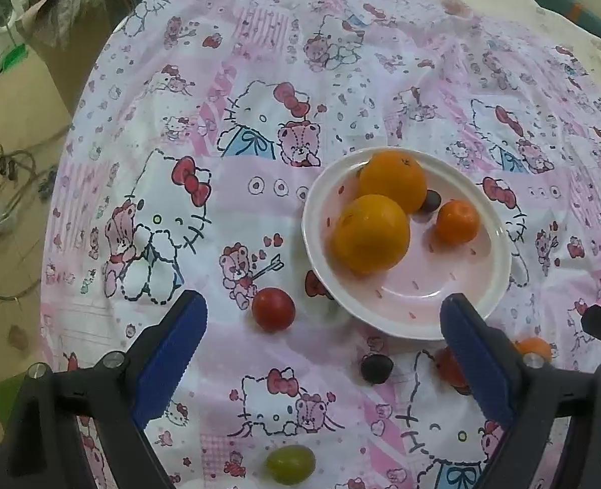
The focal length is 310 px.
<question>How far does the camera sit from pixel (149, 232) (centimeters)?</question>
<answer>Approx. 22.8 cm.</answer>
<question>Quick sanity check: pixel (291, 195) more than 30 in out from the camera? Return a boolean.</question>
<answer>False</answer>
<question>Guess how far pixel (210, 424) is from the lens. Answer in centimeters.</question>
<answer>Approx. 18.0 cm.</answer>
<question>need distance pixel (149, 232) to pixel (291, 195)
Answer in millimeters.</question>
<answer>Approx. 127 mm.</answer>
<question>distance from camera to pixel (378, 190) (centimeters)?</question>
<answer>Approx. 25.8 cm.</answer>
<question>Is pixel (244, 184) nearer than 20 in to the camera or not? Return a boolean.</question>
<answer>True</answer>
